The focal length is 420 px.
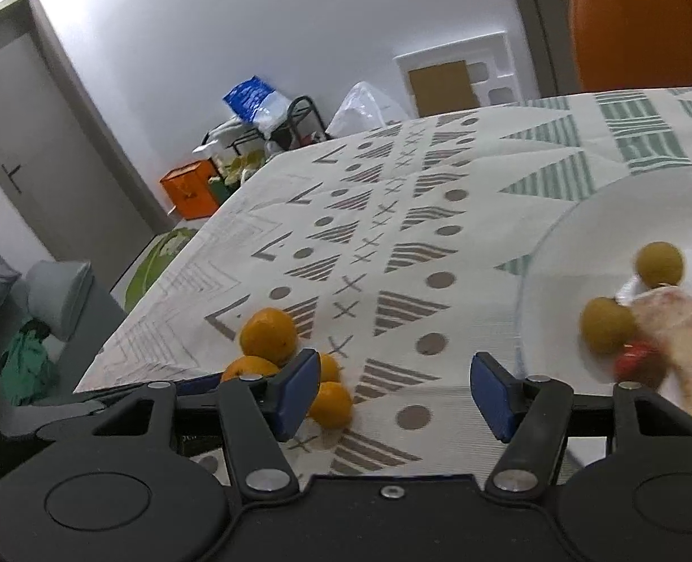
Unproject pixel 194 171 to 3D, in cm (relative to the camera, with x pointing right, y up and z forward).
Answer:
(-89.6, 62.0, 229.9)

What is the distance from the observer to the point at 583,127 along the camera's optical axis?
1.020 ft

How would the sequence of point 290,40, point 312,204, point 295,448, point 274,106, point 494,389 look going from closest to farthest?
point 494,389 < point 295,448 < point 312,204 < point 290,40 < point 274,106

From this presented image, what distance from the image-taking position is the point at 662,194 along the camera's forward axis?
7.36 inches

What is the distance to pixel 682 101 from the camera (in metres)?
0.279

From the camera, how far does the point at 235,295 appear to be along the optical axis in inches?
13.91

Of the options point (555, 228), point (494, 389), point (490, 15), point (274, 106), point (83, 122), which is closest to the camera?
point (494, 389)

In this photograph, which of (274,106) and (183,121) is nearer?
(274,106)

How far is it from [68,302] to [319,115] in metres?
1.363

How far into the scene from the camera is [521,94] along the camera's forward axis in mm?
1414

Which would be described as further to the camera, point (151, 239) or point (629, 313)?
point (151, 239)

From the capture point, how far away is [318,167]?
484mm

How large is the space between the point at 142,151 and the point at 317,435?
2809 millimetres

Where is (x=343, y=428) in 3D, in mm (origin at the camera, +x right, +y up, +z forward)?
(-2, -80, 220)

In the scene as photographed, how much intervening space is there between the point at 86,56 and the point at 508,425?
2.982 meters

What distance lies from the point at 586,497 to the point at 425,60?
1701 millimetres

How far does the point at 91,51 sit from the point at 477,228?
2846mm

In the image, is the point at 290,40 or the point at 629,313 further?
the point at 290,40

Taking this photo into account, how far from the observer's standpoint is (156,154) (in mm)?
2520

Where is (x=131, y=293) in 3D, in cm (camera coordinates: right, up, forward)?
(-127.7, -9.0, 227.9)

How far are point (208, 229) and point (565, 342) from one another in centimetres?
43.4

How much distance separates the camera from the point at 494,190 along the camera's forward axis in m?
0.306

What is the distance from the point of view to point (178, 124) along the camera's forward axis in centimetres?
225.3
